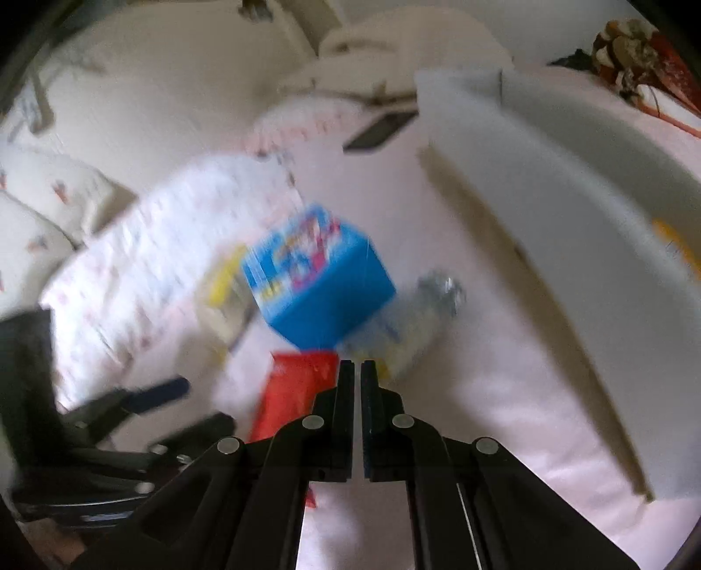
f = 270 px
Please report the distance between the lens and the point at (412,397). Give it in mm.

133 millimeters

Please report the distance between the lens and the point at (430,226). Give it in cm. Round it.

20 centimeters

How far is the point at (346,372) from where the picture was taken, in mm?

104 millimeters

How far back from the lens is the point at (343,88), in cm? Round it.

53 centimeters

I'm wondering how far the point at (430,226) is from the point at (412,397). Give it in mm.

129 millimeters

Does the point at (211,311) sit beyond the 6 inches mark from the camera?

Yep

